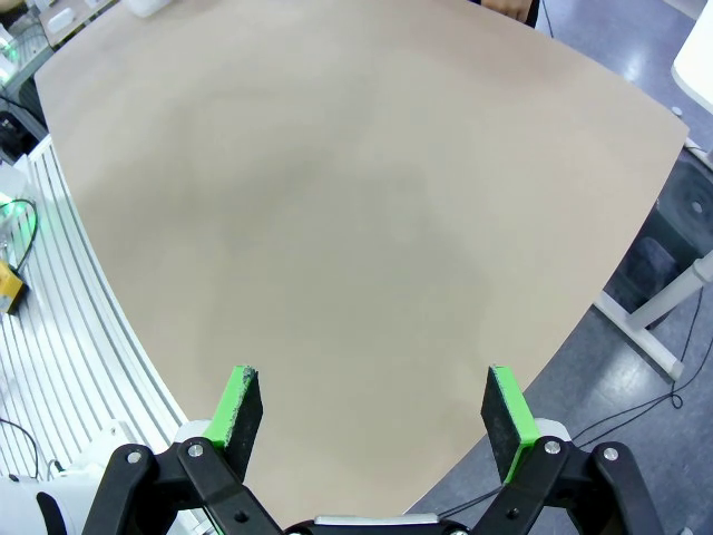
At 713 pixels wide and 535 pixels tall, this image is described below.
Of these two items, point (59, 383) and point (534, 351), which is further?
point (59, 383)

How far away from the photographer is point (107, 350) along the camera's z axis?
0.51 meters

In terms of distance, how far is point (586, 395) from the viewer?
3.374ft

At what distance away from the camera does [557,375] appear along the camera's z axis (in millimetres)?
1072

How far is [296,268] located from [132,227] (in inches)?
8.29

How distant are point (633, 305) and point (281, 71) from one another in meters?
1.20

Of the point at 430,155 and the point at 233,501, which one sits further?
the point at 430,155

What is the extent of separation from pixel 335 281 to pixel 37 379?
22.82 inches

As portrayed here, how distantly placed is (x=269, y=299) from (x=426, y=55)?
0.34 meters

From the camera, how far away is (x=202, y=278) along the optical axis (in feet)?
1.16

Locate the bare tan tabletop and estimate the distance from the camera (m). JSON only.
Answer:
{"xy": [368, 190], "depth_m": 0.362}

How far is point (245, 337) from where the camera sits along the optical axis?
1.063 ft

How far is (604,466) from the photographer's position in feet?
0.26

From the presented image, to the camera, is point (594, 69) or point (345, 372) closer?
point (345, 372)

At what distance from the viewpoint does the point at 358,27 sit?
0.47 m

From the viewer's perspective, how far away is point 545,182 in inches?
13.29

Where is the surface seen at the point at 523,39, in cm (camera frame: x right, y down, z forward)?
(21.1, -30.3, 42.3)

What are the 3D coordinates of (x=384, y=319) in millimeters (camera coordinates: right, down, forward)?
(21, 34, 312)
